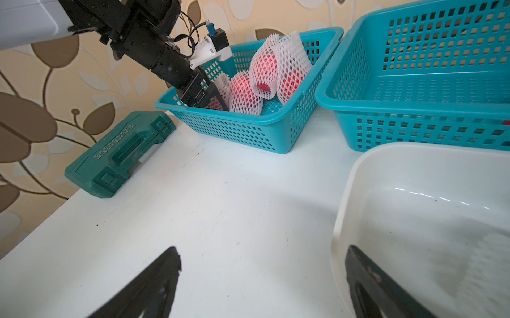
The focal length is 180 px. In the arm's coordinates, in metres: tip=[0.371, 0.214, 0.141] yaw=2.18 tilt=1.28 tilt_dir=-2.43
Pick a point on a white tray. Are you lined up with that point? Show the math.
White tray: at (425, 199)
Going straight down, the gripper lands at: (300, 303)
Error right in the image ≈ 0.152 m
Error up in the image ≈ 0.079 m
Image right, in the arm's axes = (cos(yaw), sin(yaw)) = (cos(2.18), sin(2.18)) = (-0.572, 0.820)
Image up, in the arm's axes = (-sin(yaw), cos(yaw)) = (-0.820, -0.572)
Move = error right × image right + error up × image up = 0.152 × (-0.572, 0.820) + 0.079 × (-0.820, -0.572) = (-0.152, 0.079) m
Goal = tip + move = (0.371, 0.214) + (-0.152, 0.079) = (0.219, 0.293) m
Distance to move = √((-0.152)² + 0.079²) = 0.171 m
Lined up (within 0.02 m)? 0.171 ≥ 0.02, so no
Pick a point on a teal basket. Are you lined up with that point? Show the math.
Teal basket: at (415, 82)
Going straight down, the gripper lands at: (300, 303)
Error right in the image ≈ 0.252 m
Error up in the image ≈ 0.285 m
Image right, in the arm's axes = (cos(yaw), sin(yaw)) = (cos(2.18), sin(2.18)) = (-0.572, 0.820)
Image up, in the arm's axes = (-sin(yaw), cos(yaw)) = (-0.820, -0.572)
Move = error right × image right + error up × image up = 0.252 × (-0.572, 0.820) + 0.285 × (-0.820, -0.572) = (-0.378, 0.044) m
Goal = tip + move = (0.371, 0.214) + (-0.378, 0.044) = (-0.007, 0.258) m
Distance to move = √((-0.378)² + 0.044²) = 0.381 m
Lined up (within 0.02 m)? 0.381 ≥ 0.02, so no
